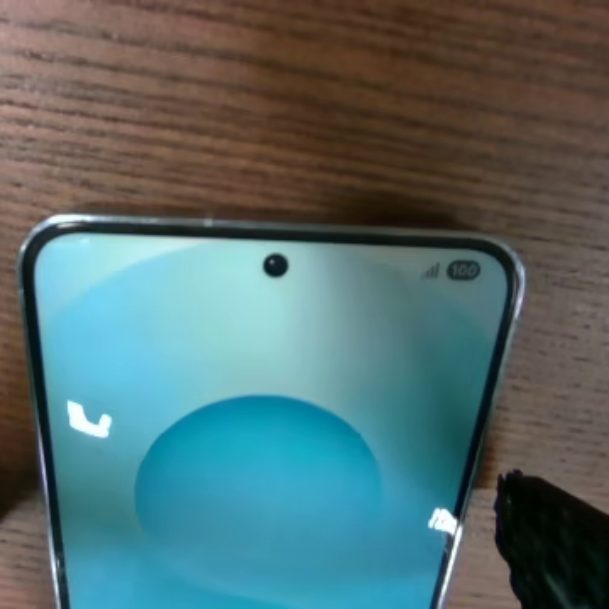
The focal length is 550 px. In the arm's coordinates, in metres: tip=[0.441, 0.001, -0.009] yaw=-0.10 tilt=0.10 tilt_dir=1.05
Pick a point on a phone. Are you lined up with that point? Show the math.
Phone: pixel (269, 356)
Going straight down, the gripper lands at: (248, 499)
Gap right in the picture: about 0.003 m
Gap up in the picture: about 0.028 m
Picture right, in the arm's axes = (cos(yaw), sin(yaw)) = (cos(-0.10), sin(-0.10)) = (0.995, -0.100)
Picture up, in the arm's axes = (-sin(yaw), cos(yaw)) = (0.100, 0.995)
Move = gap right * picture right + gap up * picture up = 0.003 * (0.995, -0.100) + 0.028 * (0.100, 0.995) = (0.006, 0.028) m
Target = tip + move = (0.441, 0.001) + (0.006, 0.028) = (0.447, 0.029) m
Length of the move = sqrt(0.006^2 + 0.028^2) = 0.029 m
Lined up (within 0.02 m)? 0.029 >= 0.02, so no
